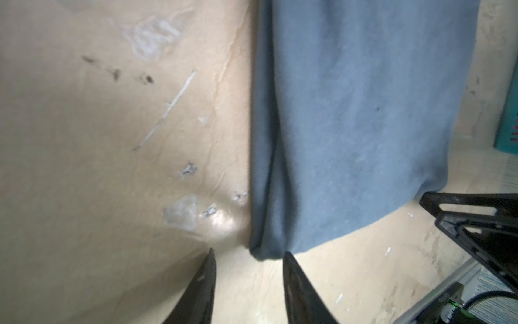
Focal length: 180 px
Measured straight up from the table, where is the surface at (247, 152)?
0.000 m
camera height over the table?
0.086 m
